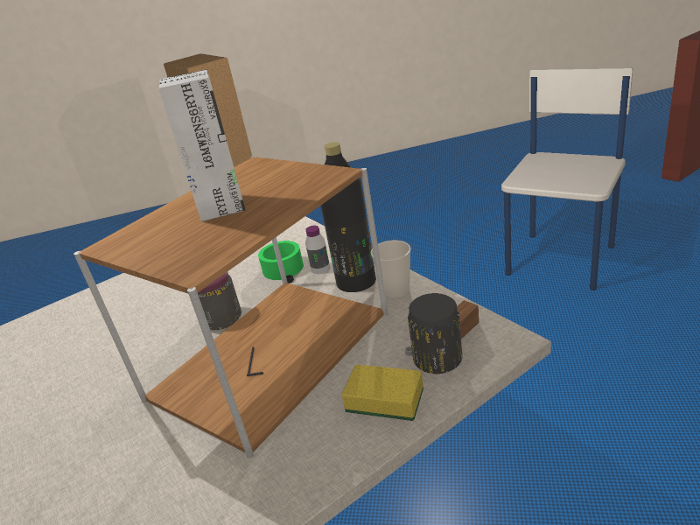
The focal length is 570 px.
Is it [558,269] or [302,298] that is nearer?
[302,298]

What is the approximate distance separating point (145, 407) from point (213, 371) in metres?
0.128

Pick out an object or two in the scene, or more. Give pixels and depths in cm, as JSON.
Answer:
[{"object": "sponge", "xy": [383, 392], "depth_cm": 88.5}, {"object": "jar", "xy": [435, 333], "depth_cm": 90.7}, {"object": "bottle", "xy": [317, 250], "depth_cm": 126.4}, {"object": "box", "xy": [201, 143], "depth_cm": 83.4}]

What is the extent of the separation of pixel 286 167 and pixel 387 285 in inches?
12.28

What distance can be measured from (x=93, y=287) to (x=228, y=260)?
0.882 ft

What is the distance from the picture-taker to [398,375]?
0.912 m

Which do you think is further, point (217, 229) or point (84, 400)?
point (84, 400)

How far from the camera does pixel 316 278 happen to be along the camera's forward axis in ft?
4.200

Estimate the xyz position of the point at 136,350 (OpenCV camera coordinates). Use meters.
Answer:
(-0.429, 0.177, 1.150)

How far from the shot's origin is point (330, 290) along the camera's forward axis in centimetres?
122.8

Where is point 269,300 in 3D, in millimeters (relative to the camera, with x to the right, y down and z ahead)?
(-172, 81, 1215)

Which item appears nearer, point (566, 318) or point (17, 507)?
point (17, 507)

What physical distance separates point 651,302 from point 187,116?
219.0 centimetres

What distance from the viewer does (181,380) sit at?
1.032 meters

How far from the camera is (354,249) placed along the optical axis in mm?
1158

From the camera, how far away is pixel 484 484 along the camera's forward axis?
176.0 cm

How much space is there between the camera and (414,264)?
9.583 ft

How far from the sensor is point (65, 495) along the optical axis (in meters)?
0.857
